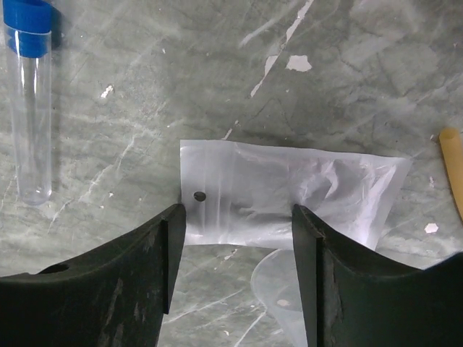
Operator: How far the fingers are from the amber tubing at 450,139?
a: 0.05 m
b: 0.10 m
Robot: b: 0.10 m
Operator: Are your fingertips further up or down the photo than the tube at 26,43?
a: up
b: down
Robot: b: down
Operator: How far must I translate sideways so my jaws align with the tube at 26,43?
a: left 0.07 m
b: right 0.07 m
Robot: a: left 0.07 m
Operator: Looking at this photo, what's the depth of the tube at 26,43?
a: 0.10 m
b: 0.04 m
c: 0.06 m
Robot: a: 0.10 m
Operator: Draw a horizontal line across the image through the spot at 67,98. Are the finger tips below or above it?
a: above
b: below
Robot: b: below
